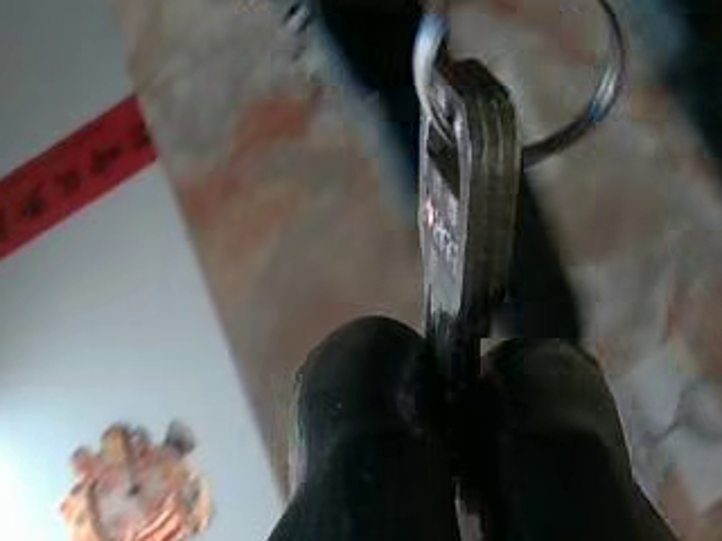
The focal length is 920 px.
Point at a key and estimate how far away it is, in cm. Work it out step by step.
Position in the image: (465, 174)
Edges: (470, 61), (470, 382)
Size in pixels = 382 - 61 = 321 px
True size ≈ 3.1 cm
Distance = focal length × true size / size in pixels = 920 × 3.1 / 321 = 8.9 cm
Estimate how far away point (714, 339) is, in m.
0.49
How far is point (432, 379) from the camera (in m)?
0.09
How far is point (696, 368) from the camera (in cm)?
49.6
